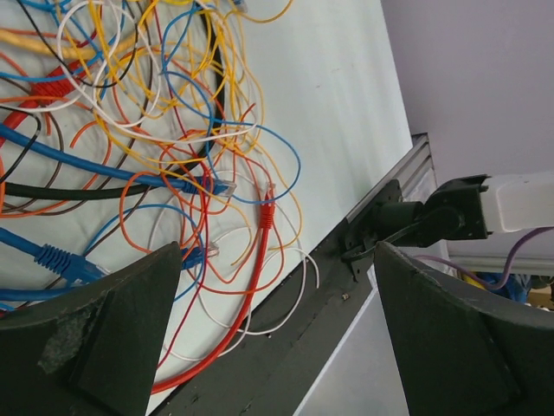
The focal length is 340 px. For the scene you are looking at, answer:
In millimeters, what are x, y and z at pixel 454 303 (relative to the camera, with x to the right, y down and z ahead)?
(43, 23, 83)

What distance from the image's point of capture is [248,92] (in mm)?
316

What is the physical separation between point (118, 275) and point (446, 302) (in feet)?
0.312

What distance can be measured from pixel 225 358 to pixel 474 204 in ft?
0.992

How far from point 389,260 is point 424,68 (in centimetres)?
63.3

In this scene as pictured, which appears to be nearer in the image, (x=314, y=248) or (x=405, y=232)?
(x=314, y=248)

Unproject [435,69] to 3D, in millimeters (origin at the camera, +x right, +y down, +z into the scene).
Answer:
(294, -265, 632)

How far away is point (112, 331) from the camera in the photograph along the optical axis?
8.9cm

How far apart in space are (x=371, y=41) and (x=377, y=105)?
0.329 feet

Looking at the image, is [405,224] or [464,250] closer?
[405,224]

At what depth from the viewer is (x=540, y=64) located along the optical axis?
545 mm

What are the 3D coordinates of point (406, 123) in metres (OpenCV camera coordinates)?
(0.233, -0.161, 0.622)

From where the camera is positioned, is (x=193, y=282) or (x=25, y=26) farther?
(x=193, y=282)

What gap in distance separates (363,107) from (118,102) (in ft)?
1.208

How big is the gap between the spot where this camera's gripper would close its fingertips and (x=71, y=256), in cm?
11.3

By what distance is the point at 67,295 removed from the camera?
0.090m

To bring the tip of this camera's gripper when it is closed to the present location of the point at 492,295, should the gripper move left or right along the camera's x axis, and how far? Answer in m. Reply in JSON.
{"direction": "right", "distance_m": 0.059}

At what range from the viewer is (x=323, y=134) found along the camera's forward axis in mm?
409

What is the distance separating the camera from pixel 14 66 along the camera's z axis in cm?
18.0

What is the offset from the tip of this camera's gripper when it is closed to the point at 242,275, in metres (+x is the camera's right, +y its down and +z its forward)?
(-0.031, 0.039, 0.150)

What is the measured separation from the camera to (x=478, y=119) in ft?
2.065

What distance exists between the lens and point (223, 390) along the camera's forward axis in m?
0.275

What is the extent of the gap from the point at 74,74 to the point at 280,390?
0.307 metres

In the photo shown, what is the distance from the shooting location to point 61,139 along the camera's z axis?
19.0 centimetres

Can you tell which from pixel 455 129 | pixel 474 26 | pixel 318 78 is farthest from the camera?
pixel 455 129

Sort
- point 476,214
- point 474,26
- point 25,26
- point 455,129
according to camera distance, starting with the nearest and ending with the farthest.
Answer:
1. point 25,26
2. point 476,214
3. point 474,26
4. point 455,129

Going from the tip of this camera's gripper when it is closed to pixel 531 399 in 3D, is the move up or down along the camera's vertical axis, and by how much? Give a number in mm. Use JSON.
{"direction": "down", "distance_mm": 17}
